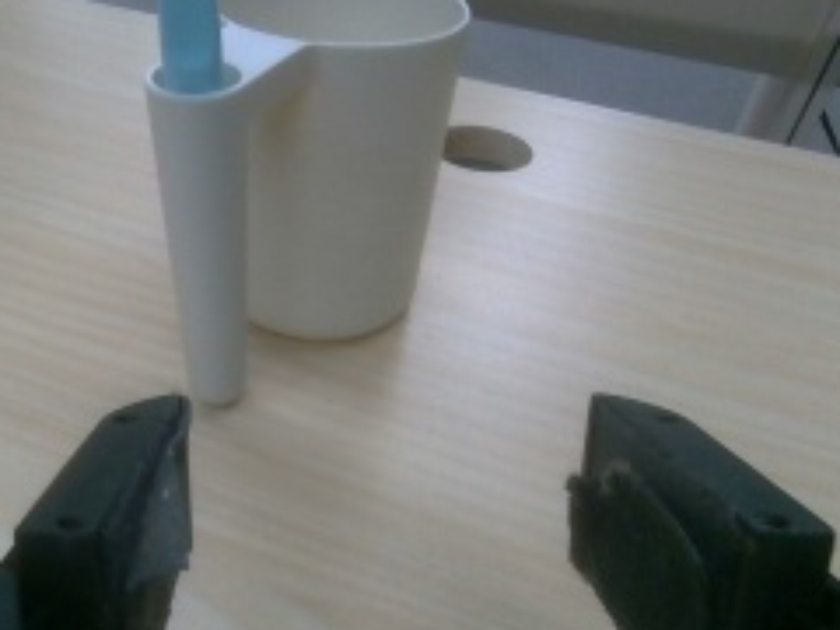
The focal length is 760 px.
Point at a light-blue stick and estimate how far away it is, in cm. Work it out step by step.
Location: (190, 33)
Edges: (159, 38), (218, 34)
Apparent size = sqrt((218 - 159)^2 + (38 - 34)^2) = 59 px
Actual size ≈ 1.2 cm
Distance from the camera = focal length * actual size / apparent size = 760 * 1.2 / 59 = 15.5 cm
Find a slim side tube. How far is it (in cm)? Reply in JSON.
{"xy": [204, 243], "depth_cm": 18.3}
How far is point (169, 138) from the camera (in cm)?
16.3
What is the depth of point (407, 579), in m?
0.19
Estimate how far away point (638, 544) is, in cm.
8.6
